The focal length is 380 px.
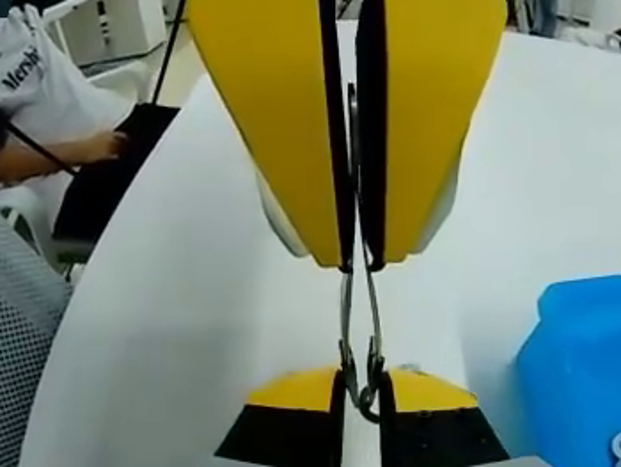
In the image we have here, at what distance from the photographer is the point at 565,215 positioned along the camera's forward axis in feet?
0.747

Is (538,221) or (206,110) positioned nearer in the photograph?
(538,221)

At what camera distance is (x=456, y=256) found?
21.4cm

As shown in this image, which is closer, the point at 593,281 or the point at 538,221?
the point at 593,281

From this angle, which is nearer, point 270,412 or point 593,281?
point 270,412

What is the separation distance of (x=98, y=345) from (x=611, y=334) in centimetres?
28.9

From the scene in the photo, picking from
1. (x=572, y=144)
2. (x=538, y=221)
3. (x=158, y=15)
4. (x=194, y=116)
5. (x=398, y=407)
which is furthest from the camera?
(x=158, y=15)

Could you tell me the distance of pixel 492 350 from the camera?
170 millimetres

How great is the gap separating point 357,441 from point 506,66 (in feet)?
1.594

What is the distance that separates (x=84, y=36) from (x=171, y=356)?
12.680ft

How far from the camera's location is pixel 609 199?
234 millimetres

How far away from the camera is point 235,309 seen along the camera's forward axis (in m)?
0.202

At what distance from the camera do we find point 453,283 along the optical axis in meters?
0.201

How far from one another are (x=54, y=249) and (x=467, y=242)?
770mm

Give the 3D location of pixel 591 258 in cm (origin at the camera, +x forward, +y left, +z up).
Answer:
(19.8, -18.5, -2.1)

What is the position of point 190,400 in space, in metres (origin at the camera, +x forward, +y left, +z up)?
(0.166, 0.061, -0.082)

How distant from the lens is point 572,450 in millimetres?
96

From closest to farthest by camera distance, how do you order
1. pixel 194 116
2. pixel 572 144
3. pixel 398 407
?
pixel 398 407 < pixel 572 144 < pixel 194 116

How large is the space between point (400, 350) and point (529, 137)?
24.9 centimetres

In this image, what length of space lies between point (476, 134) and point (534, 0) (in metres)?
2.241

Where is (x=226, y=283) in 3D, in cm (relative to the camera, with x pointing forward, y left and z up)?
(21.5, 5.0, -2.9)

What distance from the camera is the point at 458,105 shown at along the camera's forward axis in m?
0.051

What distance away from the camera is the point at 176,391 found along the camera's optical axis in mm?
169
